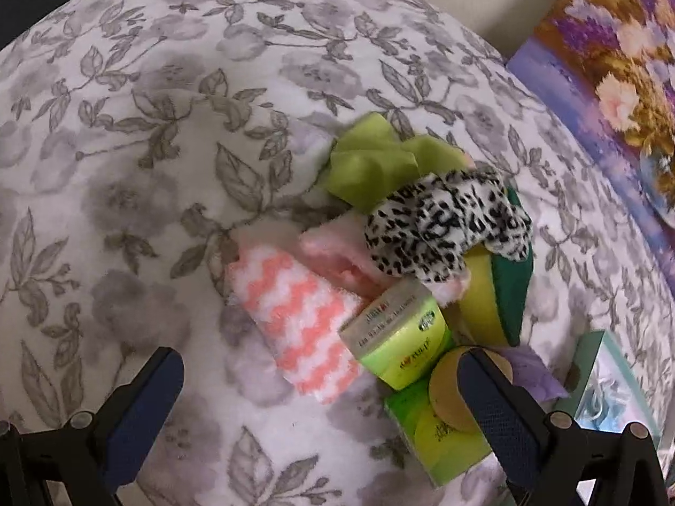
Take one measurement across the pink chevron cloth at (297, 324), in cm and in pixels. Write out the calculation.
Actual span ≈ 7.7 cm
Endpoints: (231, 284), (355, 360)
Apparent span = √((355 - 231)² + (360 - 284)²) = 145 px
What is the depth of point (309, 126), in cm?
22.4
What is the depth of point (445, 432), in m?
0.15
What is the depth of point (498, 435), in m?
0.08
